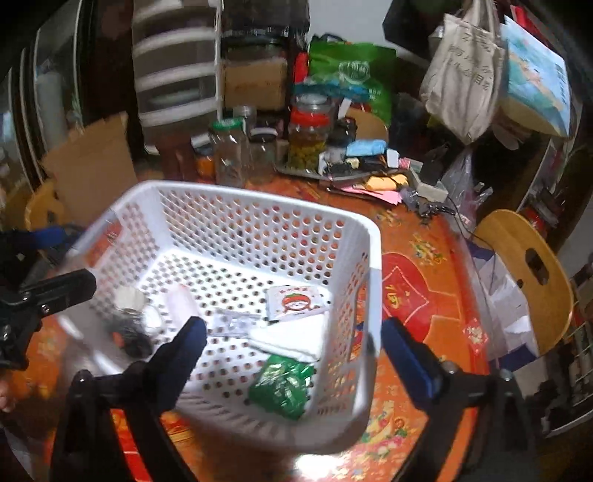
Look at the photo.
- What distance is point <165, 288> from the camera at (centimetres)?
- About 27.3 centimetres from the camera.
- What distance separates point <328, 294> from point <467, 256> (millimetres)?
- Roughly 331 millimetres.
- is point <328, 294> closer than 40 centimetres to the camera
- Yes
